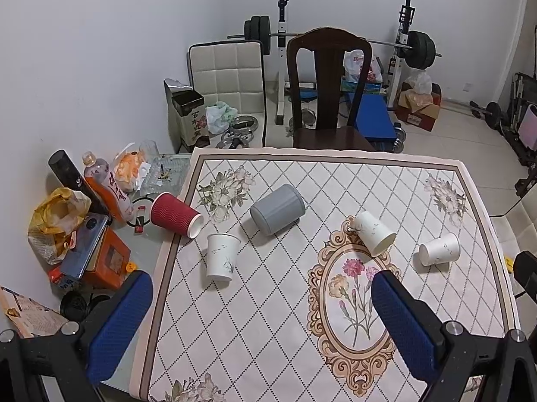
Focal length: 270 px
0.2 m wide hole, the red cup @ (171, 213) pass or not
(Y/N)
Y

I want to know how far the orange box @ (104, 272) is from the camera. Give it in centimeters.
46.9 cm

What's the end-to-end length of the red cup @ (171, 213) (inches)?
5.1 in

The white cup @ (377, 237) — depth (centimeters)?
51.2 cm

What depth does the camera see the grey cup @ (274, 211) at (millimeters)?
559 mm

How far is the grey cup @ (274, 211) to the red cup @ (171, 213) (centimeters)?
23.1 cm

